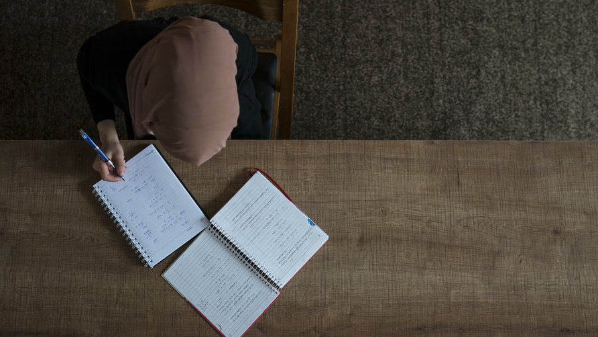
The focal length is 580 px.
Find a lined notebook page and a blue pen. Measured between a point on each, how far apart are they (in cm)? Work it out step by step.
Lined notebook page: at (153, 205), depth ≈ 126.3 cm
Blue pen: at (100, 152), depth ≈ 121.7 cm
Difference in the image plane ≈ 15.1 cm
Depth difference = 126.3 − 121.7 = 4.6 cm
Distance = √(difference in the image plane² + depth difference²) = √(15.1² + 4.6²) = 15.8 cm
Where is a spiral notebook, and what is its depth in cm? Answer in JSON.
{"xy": [245, 258], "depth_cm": 125.6}
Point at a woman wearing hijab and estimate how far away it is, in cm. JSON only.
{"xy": [170, 86], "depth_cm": 102.0}
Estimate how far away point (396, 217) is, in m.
1.281
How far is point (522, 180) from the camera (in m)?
1.297
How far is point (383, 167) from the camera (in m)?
1.297
